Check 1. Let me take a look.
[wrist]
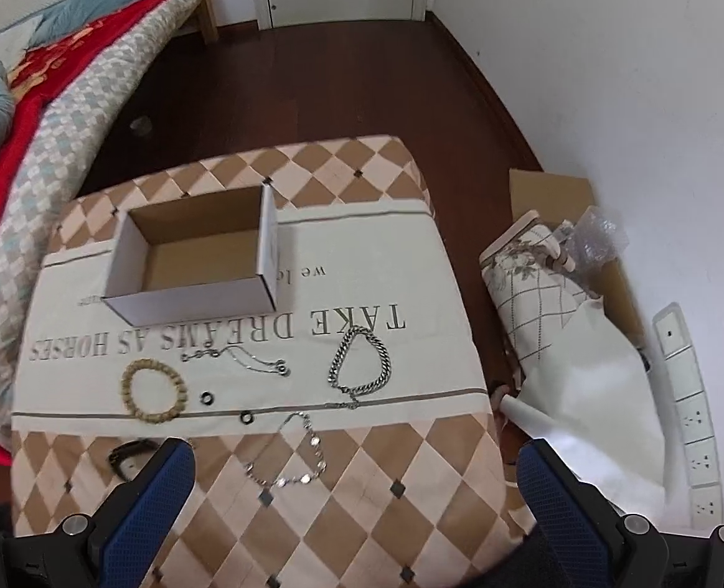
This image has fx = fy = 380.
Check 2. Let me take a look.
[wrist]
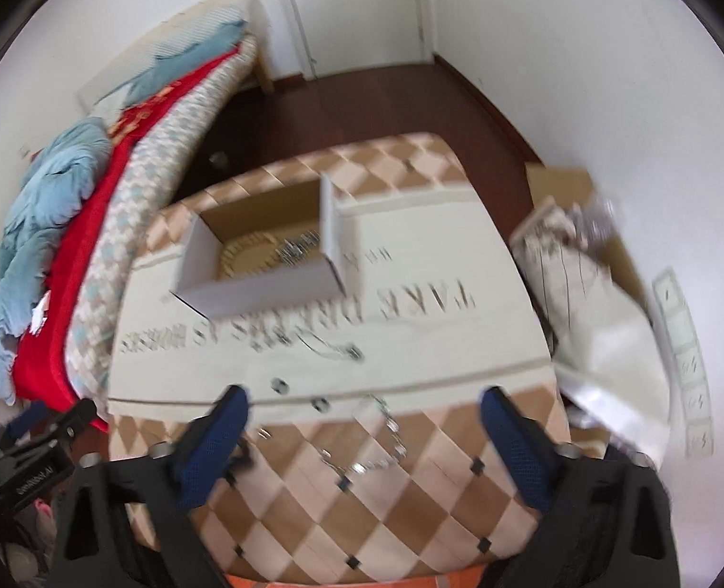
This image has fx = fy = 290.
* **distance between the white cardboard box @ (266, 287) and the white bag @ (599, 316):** 637 millimetres
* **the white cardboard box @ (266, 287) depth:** 279 millimetres
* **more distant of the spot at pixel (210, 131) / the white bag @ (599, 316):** the spot at pixel (210, 131)
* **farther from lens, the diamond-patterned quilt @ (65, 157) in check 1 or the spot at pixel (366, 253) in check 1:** the diamond-patterned quilt @ (65, 157) in check 1
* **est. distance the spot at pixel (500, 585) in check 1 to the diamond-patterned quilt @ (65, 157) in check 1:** 973 millimetres
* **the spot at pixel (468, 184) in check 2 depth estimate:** 367 millimetres
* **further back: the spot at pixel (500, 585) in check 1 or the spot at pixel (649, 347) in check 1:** the spot at pixel (649, 347) in check 1
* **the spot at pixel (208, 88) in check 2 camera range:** 825 millimetres
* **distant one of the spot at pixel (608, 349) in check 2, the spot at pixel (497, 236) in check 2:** the spot at pixel (608, 349) in check 2
